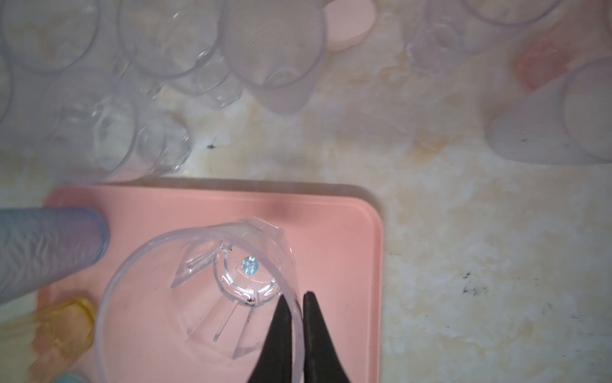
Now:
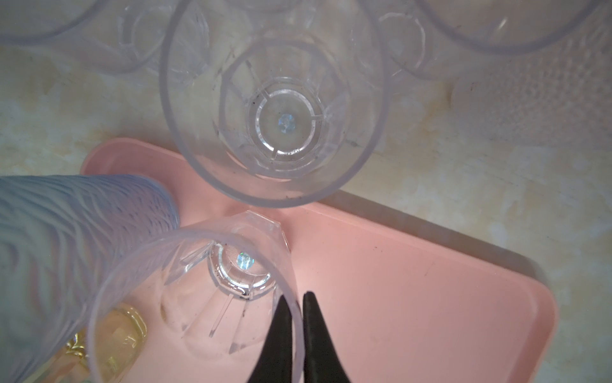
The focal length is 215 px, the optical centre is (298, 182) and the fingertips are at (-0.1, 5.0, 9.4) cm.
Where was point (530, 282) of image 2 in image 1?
[360, 202]
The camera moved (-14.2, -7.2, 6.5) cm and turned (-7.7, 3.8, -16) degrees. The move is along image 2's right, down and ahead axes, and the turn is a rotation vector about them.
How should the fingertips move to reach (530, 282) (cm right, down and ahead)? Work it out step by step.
Same point in image 1: (360, 202)
Lens distortion: small
Without the rotation = (360, 202) rotated by (7.7, -3.8, 16) degrees = (341, 187)
Parallax in x = 341 − 530 = -189 px
Pixels from centre = 341 − 298 = 43 px
Depth = (focal length × move right − pixels from centre × move ahead) ÷ parallax = (215 × (-14.2) − 43 × 6.5) ÷ (-189) = (-3053 − 279.5) ÷ (-189) = -3332.5 ÷ (-189) = 17.6 cm
Right of the camera ≈ 19.1 cm
Down from the camera ≈ 7.7 cm
Offset = (right, down, depth) − fingertips = (19.1, 7.7, 17.6) − (-0.1, 5.0, 9.4) = (19.2, 2.7, 8.2) cm
Between the fingers? no
